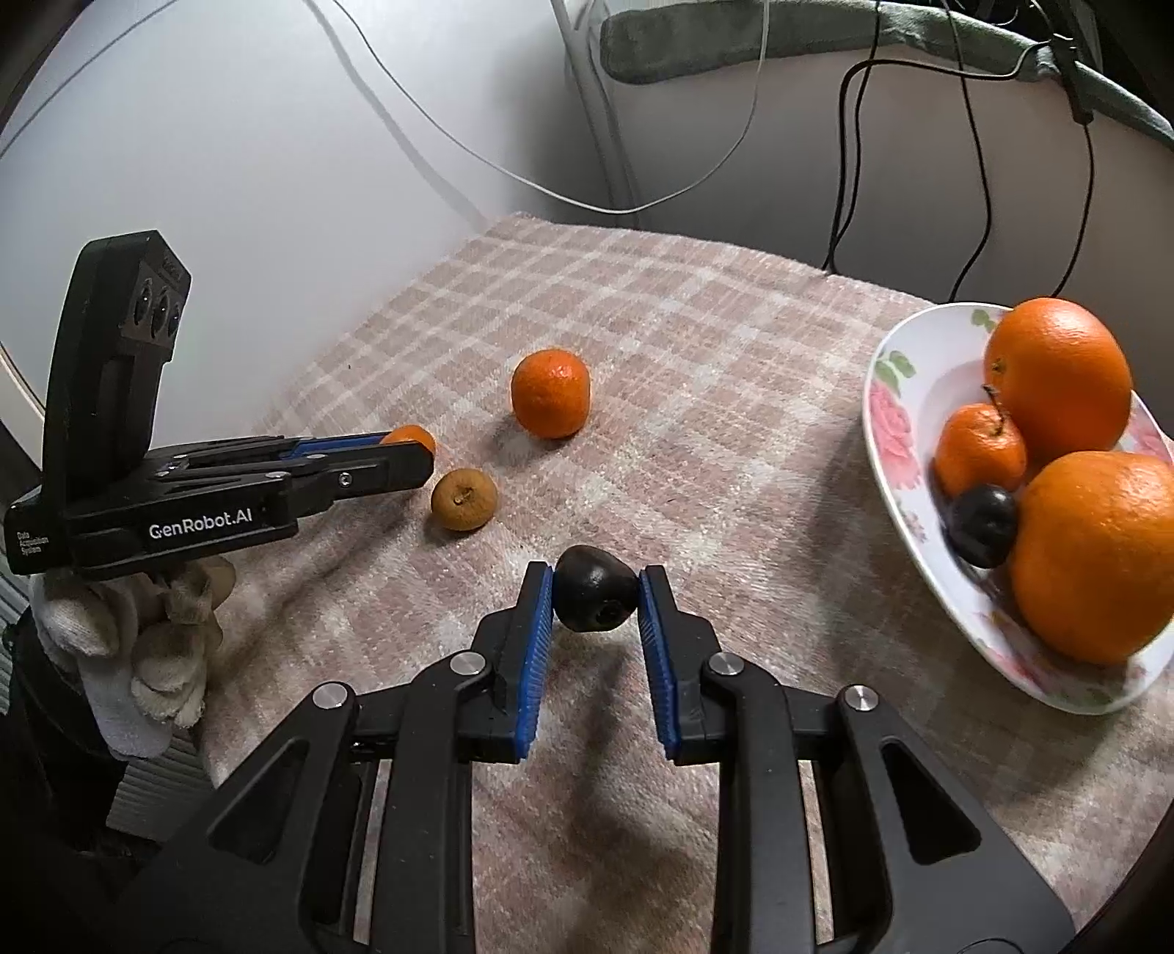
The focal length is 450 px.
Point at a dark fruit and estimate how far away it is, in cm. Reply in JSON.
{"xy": [596, 588], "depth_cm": 11.4}
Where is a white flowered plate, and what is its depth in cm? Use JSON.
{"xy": [927, 369], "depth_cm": 14.3}
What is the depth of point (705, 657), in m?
0.081
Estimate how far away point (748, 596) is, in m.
0.135
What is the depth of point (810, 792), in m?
0.091
